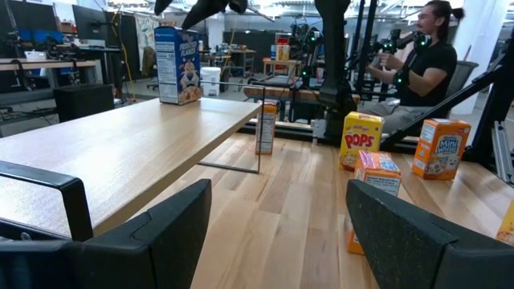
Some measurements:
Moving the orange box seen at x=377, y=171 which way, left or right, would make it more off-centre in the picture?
Right.
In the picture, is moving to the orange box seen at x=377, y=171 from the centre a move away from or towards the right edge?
Towards.
